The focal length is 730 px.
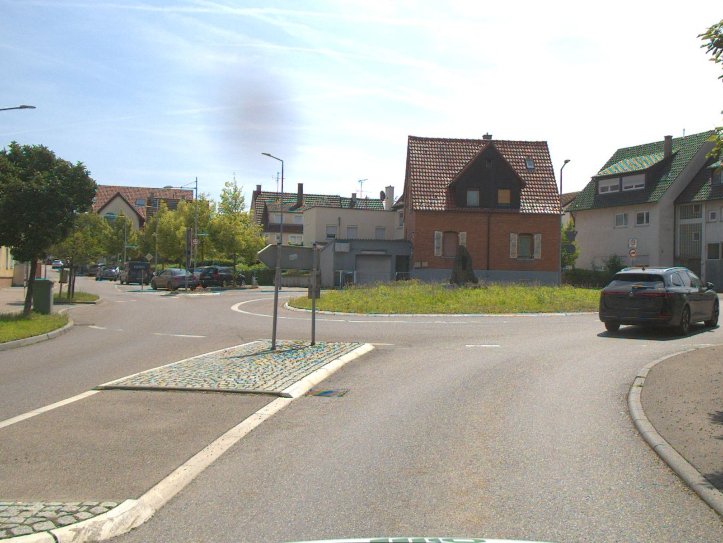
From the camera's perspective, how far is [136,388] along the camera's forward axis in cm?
889

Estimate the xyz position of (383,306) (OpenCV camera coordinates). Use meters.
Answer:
(0.72, 1.06, 23.55)

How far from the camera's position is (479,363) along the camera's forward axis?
1108 centimetres

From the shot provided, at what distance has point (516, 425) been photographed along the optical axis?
6.92 meters

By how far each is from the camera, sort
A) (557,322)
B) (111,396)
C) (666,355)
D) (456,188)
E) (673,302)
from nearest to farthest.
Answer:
(111,396), (666,355), (673,302), (557,322), (456,188)

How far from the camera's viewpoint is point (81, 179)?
2036 cm

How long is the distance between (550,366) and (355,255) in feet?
123

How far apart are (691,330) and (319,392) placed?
11398 mm

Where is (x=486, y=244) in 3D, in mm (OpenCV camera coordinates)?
(7896, -1638, 45843)

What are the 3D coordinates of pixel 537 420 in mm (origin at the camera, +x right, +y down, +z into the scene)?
(1735, 1395, 7143)

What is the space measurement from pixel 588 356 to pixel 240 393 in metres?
6.05

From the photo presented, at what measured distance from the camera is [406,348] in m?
13.4

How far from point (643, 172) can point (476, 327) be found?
42944mm

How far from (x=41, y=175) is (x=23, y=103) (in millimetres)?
16516

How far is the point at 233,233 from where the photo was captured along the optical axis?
5093 centimetres

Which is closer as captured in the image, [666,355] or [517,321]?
[666,355]

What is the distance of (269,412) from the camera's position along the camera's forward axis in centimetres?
756

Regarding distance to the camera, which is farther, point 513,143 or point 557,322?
point 513,143

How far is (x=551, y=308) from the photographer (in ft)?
73.5

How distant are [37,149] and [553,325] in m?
14.9

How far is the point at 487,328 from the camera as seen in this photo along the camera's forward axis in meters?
17.6

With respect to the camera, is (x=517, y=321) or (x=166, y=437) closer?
(x=166, y=437)

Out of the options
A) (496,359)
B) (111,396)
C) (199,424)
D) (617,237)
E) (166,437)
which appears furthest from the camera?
(617,237)
